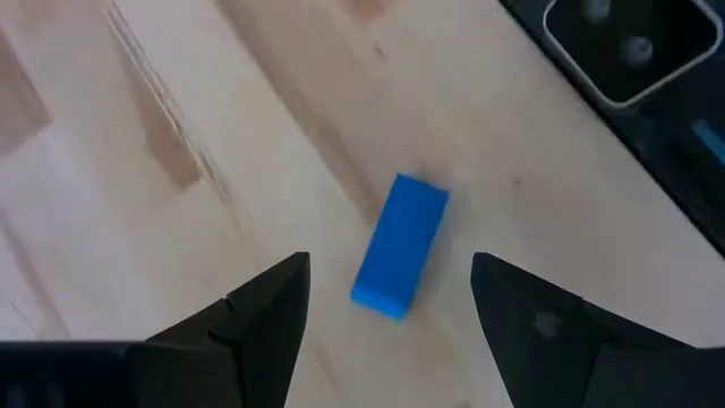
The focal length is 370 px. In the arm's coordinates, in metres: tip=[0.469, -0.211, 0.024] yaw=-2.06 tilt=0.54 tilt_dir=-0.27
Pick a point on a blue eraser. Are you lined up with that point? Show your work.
Blue eraser: at (399, 245)
Going straight down, the gripper lands at: (401, 271)
Error right in the image: about -0.001 m
Error up in the image: about 0.010 m
Image right, in the arm's axes = (cos(yaw), sin(yaw)) = (cos(-2.06), sin(-2.06)) = (-0.470, -0.883)
Image up, in the arm's axes = (-sin(yaw), cos(yaw)) = (0.883, -0.470)
Move = error right * image right + error up * image up = -0.001 * (-0.470, -0.883) + 0.010 * (0.883, -0.470) = (0.009, -0.004) m
New position = tip + move = (0.469, -0.211) + (0.009, -0.004) = (0.478, -0.215) m
Distance to move = sqrt(0.009^2 + (-0.004)^2) = 0.010 m
Lined up (within 0.02 m)? 0.010 < 0.02, so yes
